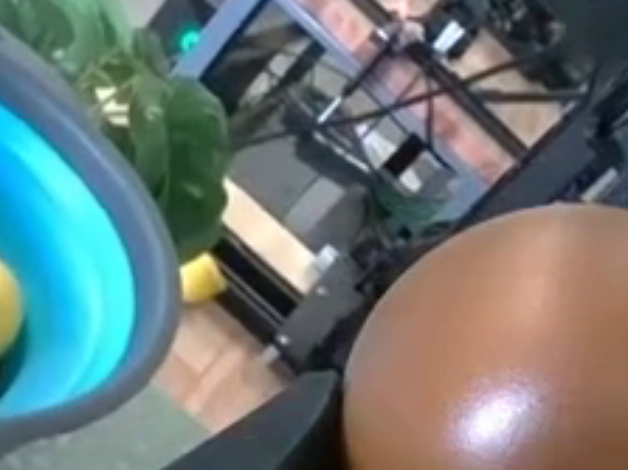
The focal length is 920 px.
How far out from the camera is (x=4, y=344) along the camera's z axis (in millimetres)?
342

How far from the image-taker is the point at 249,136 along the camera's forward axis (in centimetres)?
285.6

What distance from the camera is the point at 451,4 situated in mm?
1646

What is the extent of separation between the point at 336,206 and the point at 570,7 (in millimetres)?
2693

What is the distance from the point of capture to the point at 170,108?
18.78 inches

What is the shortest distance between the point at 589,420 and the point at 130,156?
388mm

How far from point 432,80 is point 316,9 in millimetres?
253

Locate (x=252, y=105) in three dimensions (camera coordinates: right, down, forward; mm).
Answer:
(-175, -392, 2870)

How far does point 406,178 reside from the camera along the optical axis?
10.478 ft

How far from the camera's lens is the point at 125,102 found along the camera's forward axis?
1.506ft

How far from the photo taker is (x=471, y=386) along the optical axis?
3.28 inches

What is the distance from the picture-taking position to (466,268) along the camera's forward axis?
9.2cm

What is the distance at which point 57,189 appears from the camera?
0.375m

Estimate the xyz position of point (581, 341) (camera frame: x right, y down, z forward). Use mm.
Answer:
(25, 10, 81)

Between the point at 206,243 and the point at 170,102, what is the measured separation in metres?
0.077

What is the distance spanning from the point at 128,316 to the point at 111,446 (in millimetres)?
71

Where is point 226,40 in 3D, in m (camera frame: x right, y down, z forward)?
(-0.162, -0.382, 1.871)
